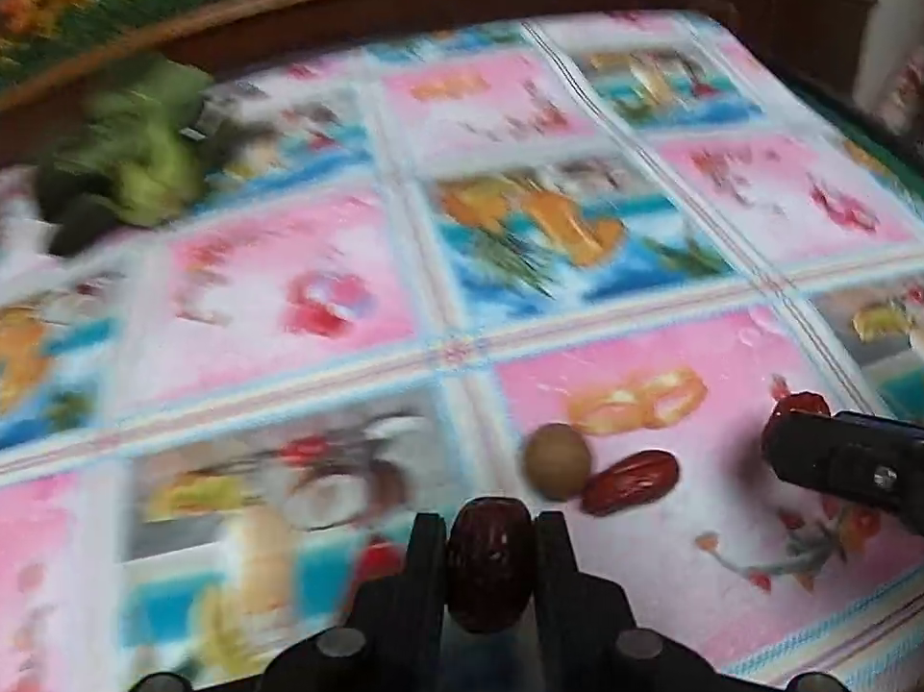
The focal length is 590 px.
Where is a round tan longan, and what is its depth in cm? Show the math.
Pixel: (559, 460)
Edge pixels: (520, 463), (592, 463)
Apparent span = 592 - 520 = 72 px
Physical span ≈ 2.1 cm
Distance from the camera = focal length × physical span / apparent span = 590 × 2.1 / 72 = 17.2 cm
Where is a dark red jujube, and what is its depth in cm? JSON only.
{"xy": [488, 564], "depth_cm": 10.7}
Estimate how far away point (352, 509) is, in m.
0.17
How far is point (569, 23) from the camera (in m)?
0.43
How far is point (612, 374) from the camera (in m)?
0.20
